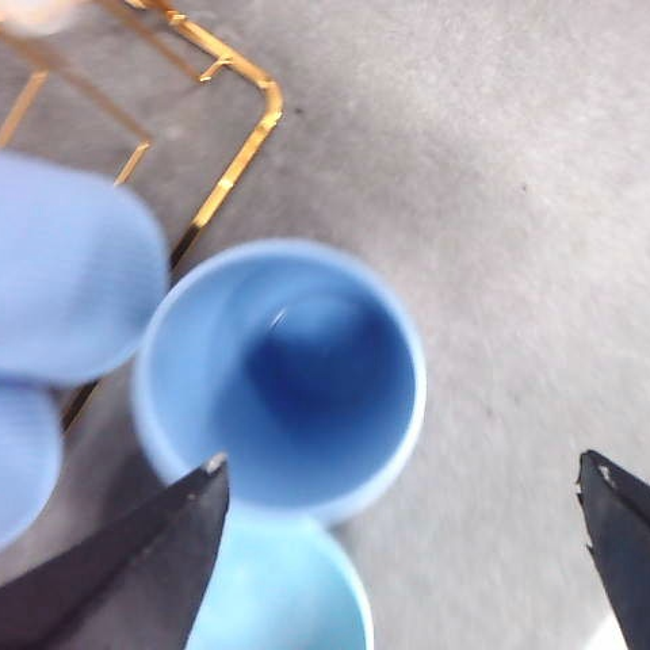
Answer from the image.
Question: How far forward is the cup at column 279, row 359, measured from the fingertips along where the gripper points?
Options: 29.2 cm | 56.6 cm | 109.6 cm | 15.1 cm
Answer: 15.1 cm

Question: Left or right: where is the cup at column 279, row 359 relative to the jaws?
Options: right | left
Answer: left

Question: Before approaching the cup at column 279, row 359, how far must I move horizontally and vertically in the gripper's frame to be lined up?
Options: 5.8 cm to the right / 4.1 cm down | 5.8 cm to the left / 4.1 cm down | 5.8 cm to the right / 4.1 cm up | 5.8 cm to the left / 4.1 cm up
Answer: 5.8 cm to the left / 4.1 cm down

